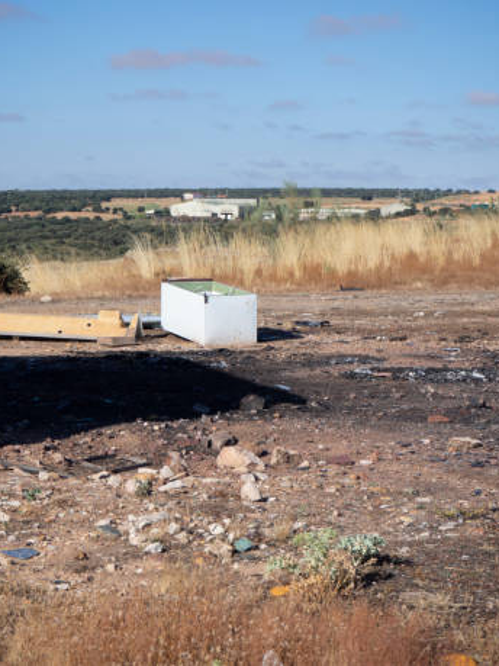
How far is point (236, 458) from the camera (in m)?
5.62
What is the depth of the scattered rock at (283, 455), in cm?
572.7
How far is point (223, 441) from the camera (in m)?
6.09
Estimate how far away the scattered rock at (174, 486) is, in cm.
513.7
